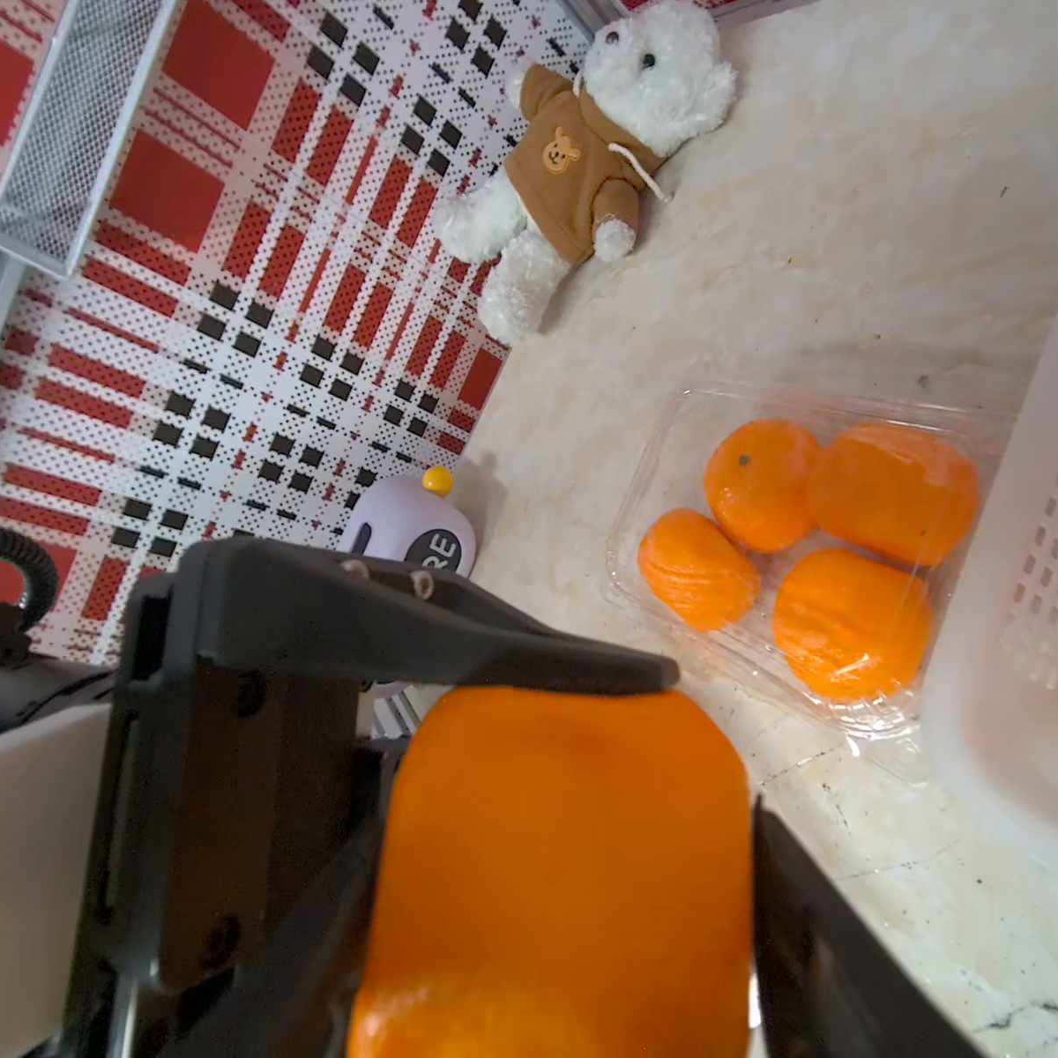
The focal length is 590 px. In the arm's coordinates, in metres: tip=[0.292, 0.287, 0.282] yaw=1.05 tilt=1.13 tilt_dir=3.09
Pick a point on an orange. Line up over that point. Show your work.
Orange: at (892, 487)
Spot straight below the gripper: (971, 859)
Offset right in the picture ≈ 0.021 m, after correcting for the viewing angle (in raw pixels, the point is left of the landing spot)
Offset up in the picture ≈ 0.146 m
Picture right, in the arm's axes = (cos(yaw), sin(yaw)) = (cos(1.05), sin(1.05)) = (0.498, 0.867)
Picture up, in the arm's axes = (-sin(yaw), cos(yaw)) = (-0.867, 0.498)
Move = offset right × picture right + offset up × picture up = 0.021 × (0.498, 0.867) + 0.146 × (-0.867, 0.498) = (-0.116, 0.091) m
Target = tip + move = (0.292, 0.287) + (-0.116, 0.091) = (0.176, 0.378) m
Distance to move = √((-0.116)² + 0.091²) = 0.147 m
Lined up already (within 0.02 m)? 0.147 ≥ 0.02, so no
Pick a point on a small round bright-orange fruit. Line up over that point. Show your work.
Small round bright-orange fruit: at (763, 460)
Spot straight below the gripper: (971, 859)
Offset right in the picture ≈ -0.041 m
Offset up in the picture ≈ 0.191 m
Picture right, in the arm's axes = (cos(yaw), sin(yaw)) = (cos(1.05), sin(1.05)) = (0.498, 0.867)
Picture up, in the arm's axes = (-sin(yaw), cos(yaw)) = (-0.867, 0.498)
Move = offset right × picture right + offset up × picture up = -0.041 × (0.498, 0.867) + 0.191 × (-0.867, 0.498) = (-0.186, 0.060) m
Target = tip + move = (0.292, 0.287) + (-0.186, 0.060) = (0.106, 0.347) m
Distance to move = √((-0.186)² + 0.060²) = 0.195 m
Lined up already (within 0.02 m)? 0.195 ≥ 0.02, so no
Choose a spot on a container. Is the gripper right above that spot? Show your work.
Container: at (739, 651)
Spot straight below the gripper: (971, 859)
Offset right in the picture ≈ -0.099 m
Offset up in the picture ≈ 0.109 m
Picture right, in the arm's axes = (cos(yaw), sin(yaw)) = (cos(1.05), sin(1.05)) = (0.498, 0.867)
Picture up, in the arm's axes = (-sin(yaw), cos(yaw)) = (-0.867, 0.498)
Move = offset right × picture right + offset up × picture up = -0.099 × (0.498, 0.867) + 0.109 × (-0.867, 0.498) = (-0.144, -0.032) m
Target = tip + move = (0.292, 0.287) + (-0.144, -0.032) = (0.148, 0.255) m
Distance to move = √((-0.144)² + (-0.032)²) = 0.148 m
Lined up (within 0.02 m)? 0.148 ≥ 0.02, so no
